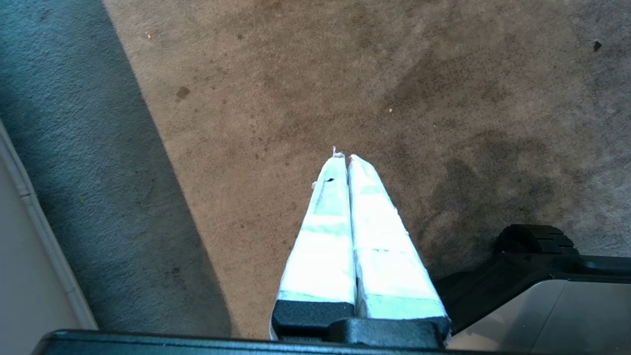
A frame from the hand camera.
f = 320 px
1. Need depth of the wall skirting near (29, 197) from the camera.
43.7 centimetres
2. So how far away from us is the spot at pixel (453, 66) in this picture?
54.3 centimetres
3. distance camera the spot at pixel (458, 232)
58.5 centimetres
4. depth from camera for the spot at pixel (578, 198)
56.9 centimetres
